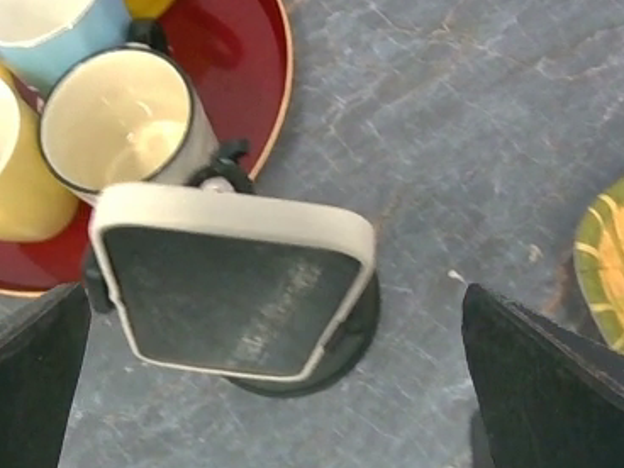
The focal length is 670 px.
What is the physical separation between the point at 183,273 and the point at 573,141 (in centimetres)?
30.6

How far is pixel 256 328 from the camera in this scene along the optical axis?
229 mm

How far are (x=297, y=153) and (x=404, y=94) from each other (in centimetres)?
8.1

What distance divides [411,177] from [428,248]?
47mm

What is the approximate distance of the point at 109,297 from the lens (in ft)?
0.71

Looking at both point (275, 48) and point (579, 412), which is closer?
point (579, 412)

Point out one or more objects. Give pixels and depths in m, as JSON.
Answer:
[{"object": "white case", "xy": [231, 280], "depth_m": 0.190}]

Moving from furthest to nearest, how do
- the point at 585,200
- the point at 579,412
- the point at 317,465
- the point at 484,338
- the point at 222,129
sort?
the point at 222,129
the point at 585,200
the point at 317,465
the point at 484,338
the point at 579,412

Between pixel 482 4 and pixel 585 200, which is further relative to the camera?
pixel 482 4

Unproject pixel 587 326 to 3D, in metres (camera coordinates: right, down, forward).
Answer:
(0.153, 0.051, 0.377)

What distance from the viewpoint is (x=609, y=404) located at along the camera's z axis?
86 millimetres

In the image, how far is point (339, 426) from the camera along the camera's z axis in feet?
1.23

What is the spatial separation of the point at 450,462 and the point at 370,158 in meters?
0.18

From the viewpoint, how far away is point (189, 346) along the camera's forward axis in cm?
25.7

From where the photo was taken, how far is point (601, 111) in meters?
0.42

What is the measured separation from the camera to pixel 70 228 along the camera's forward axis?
0.42m

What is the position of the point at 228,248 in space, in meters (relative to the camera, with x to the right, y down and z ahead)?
(-0.022, 0.004, 0.171)

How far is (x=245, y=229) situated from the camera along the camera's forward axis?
0.535 feet
